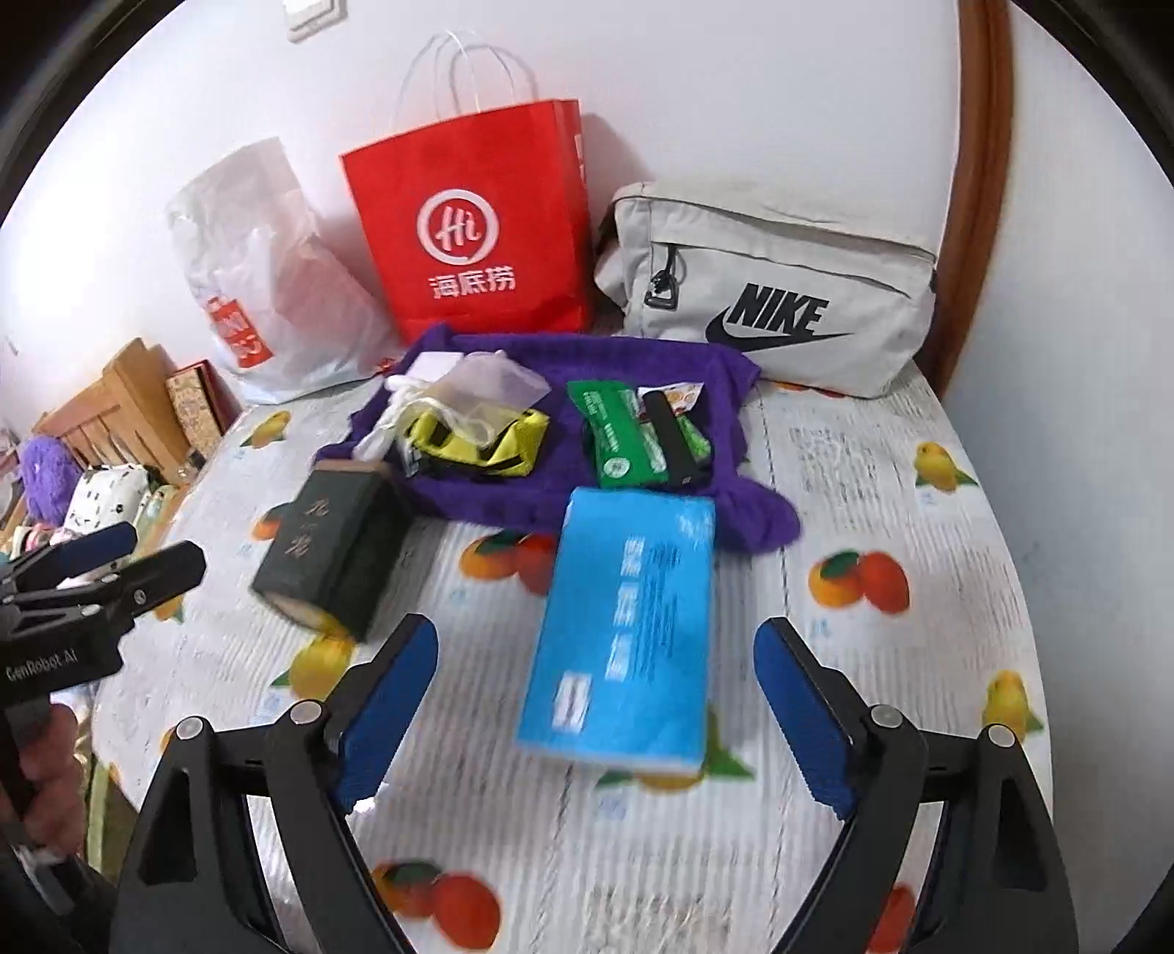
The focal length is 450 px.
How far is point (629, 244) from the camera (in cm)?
39.1
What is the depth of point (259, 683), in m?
0.253
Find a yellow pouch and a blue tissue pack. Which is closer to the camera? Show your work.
Yellow pouch: at (507, 441), depth ≈ 34.4 cm
Blue tissue pack: at (624, 624), depth ≈ 21.5 cm
Comparison: 21.5 < 34.4
Closer: blue tissue pack
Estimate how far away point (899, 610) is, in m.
0.258
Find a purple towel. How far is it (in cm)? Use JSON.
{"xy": [489, 499], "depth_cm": 31.0}
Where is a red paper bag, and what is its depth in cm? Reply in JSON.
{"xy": [478, 221], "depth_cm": 37.2}
